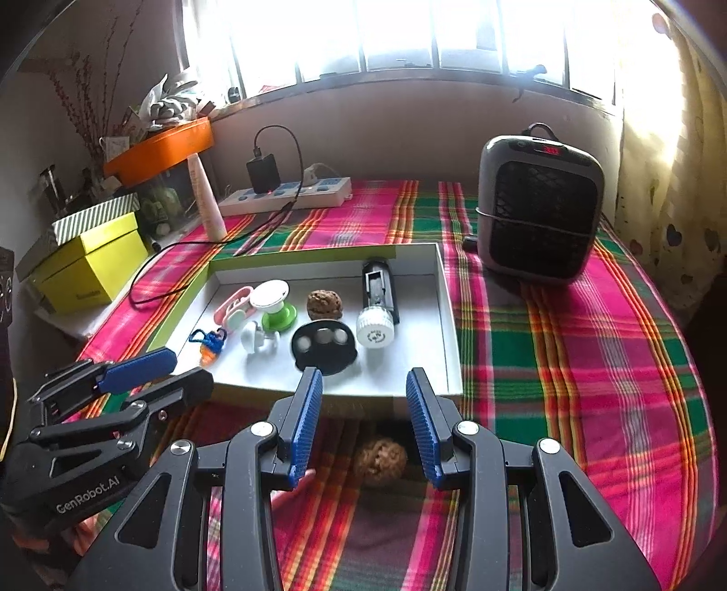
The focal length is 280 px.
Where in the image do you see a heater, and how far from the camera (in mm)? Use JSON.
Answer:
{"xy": [540, 204], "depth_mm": 185}

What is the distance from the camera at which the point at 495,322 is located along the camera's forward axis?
212mm

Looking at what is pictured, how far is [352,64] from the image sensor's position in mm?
405

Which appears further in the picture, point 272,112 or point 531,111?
point 272,112

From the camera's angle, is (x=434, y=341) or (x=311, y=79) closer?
(x=434, y=341)

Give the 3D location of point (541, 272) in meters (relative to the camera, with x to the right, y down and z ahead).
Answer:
(0.166, -0.030, 0.218)

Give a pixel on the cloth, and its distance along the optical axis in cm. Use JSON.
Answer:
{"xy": [591, 387], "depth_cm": 14.9}

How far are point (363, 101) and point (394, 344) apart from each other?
0.48 meters

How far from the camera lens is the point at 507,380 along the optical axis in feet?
0.56

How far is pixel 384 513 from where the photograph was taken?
122 mm

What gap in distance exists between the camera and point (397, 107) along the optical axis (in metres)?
0.43

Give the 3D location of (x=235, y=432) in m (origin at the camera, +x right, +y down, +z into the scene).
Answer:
(-0.087, 0.089, 0.166)

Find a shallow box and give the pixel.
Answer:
(447, 318)

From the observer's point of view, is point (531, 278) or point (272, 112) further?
point (272, 112)

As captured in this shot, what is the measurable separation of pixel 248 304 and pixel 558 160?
299mm

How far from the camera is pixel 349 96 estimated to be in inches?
17.12

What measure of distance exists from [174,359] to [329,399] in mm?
108

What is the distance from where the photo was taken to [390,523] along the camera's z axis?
4.63 inches

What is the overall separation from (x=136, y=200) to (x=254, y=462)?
58.9 cm

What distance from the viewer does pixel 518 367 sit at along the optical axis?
0.583ft
